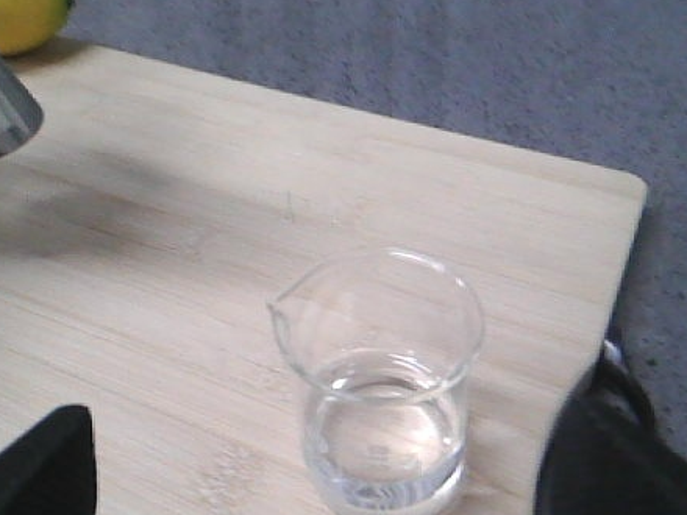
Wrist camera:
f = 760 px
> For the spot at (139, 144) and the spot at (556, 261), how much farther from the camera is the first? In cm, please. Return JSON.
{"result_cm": 6.4}
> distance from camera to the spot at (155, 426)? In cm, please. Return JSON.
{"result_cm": 22.9}
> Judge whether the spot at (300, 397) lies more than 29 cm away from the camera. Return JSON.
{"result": false}
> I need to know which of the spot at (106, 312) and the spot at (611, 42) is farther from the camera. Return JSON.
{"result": "spot at (611, 42)"}
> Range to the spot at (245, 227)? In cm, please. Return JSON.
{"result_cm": 29.5}
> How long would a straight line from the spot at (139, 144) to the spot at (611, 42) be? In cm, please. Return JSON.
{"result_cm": 26.3}
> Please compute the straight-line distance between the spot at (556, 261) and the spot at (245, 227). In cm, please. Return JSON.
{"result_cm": 11.7}
